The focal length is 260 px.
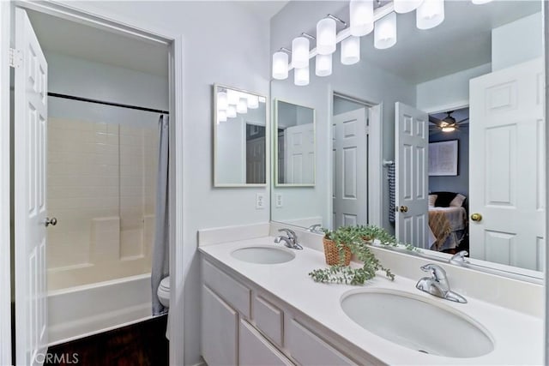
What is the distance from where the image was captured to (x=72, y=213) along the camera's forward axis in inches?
96.6

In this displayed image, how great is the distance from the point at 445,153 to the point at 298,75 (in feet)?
3.56

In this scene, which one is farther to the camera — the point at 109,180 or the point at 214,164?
the point at 109,180

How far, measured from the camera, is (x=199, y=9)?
1628 millimetres

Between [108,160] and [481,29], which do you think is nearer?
[481,29]

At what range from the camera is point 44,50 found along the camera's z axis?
7.30 ft

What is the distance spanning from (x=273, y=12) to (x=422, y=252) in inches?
71.2

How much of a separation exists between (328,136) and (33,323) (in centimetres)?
195

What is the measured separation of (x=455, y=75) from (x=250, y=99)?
1216mm

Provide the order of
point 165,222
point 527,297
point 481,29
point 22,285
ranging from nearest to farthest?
point 527,297, point 481,29, point 22,285, point 165,222

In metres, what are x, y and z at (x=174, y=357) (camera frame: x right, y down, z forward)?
(-0.59, 1.04, 1.55)

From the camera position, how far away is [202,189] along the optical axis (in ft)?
5.37

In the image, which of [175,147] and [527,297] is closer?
[527,297]

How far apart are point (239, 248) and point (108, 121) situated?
2.04 m

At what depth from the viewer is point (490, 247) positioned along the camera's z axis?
3.19ft

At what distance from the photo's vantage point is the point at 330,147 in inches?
65.4

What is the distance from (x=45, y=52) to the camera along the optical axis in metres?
2.24

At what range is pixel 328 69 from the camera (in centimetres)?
159

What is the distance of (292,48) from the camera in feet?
5.51

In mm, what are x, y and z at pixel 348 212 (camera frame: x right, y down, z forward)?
(436, 171, 1533)

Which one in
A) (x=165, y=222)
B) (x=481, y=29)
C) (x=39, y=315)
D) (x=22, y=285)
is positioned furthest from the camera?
(x=165, y=222)

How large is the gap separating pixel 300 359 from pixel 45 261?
5.97ft

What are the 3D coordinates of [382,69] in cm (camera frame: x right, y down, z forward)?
(56, -59, 136)
